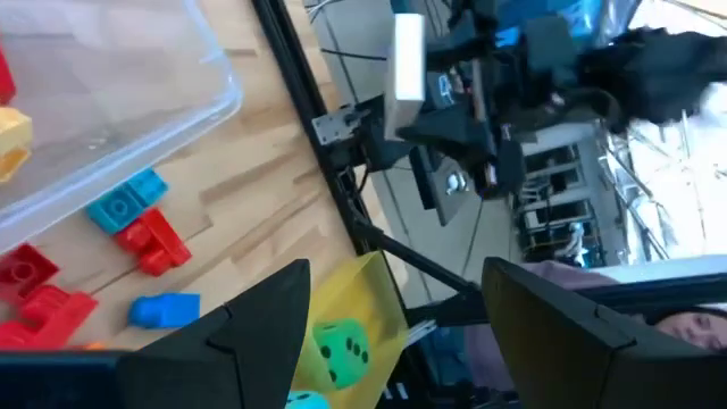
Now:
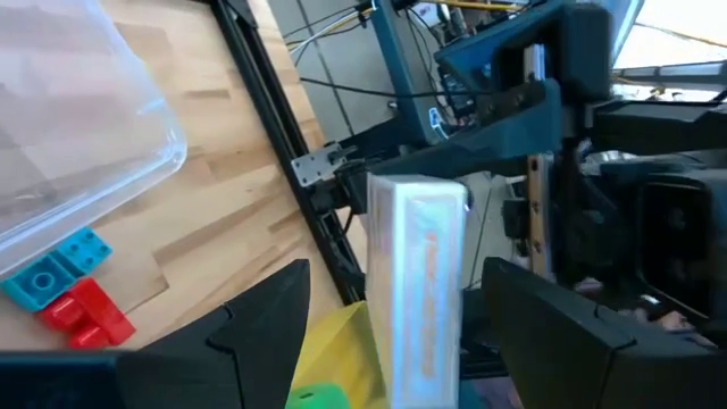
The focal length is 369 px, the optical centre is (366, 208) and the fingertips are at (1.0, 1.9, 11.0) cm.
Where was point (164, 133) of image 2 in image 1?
[222, 81]
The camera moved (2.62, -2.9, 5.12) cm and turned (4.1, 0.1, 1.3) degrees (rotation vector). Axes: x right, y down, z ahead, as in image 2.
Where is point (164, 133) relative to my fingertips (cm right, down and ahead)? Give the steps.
In image 1: (222, 81)
Lens distortion: small
Without the rotation = (222, 81) rotated by (-4.1, -0.1, -1.3) degrees = (222, 113)
Disparity in x = 222 - 164 = 58 px
Pixels from centre = 222 - 366 = -144 px
Depth = (focal length · move right - pixels from centre · move ahead) / disparity = (369 · 2.62 - (-144) · 5.12) / 58 = (966.78 - (-737.28)) / 58 = 1704.06 / 58 = 29.4 cm
Right of the camera ≈ -16.3 cm
Down from the camera ≈ -6.0 cm
From the fingertips = (right, down, depth) - fingertips = (-16.3, -6.0, 29.4) - (1.0, 1.9, 11.0) = (-17.3, -7.9, 18.4) cm
Between the fingers? no
